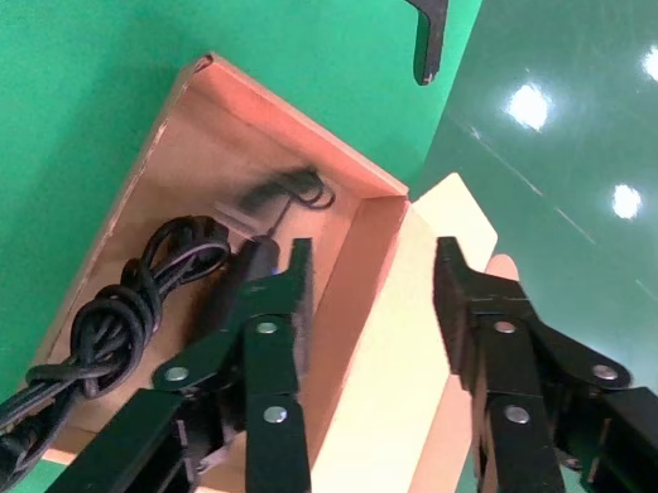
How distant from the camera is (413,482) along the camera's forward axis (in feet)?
1.57

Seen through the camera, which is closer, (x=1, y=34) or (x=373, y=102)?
(x=1, y=34)

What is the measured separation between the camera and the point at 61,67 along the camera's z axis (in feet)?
1.05

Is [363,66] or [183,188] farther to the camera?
[363,66]

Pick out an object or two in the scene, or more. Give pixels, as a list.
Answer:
- mouse (243, 276)

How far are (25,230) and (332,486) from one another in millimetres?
287

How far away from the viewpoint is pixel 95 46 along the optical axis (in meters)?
0.33

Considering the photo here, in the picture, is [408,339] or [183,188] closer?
[183,188]

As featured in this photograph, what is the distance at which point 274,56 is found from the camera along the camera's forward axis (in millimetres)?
398

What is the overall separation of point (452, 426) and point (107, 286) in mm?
337

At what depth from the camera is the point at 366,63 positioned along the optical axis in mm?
445

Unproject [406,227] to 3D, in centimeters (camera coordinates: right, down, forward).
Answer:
(6.2, -1.5, 44.1)

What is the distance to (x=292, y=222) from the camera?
40.6cm

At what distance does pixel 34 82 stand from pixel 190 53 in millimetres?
96

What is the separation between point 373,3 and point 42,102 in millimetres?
264

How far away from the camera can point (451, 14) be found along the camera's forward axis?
494 mm

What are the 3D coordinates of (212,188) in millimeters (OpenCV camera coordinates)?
(-77, -39, 371)

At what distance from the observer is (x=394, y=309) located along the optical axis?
449mm
